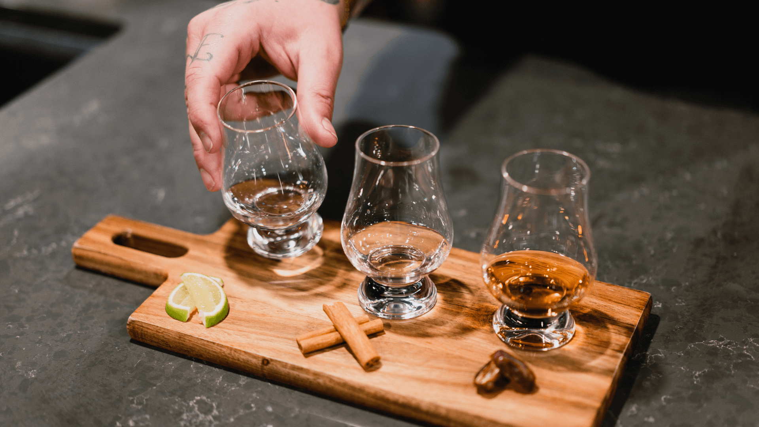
Query: How wide do my fingers need to spread to hold the lime wedge seen at (x=206, y=297)?
Result: About 0.020 m.
Query: Set the gripper width for the cinnamon stick seen at (x=333, y=336): how wide is it?
Result: About 0.010 m.
Query: distance camera the lime wedge seen at (x=206, y=297)
Result: About 0.541 m.
Query: Okay, and how long is the glass foot seen at (x=533, y=329)?
Result: About 0.047 m.
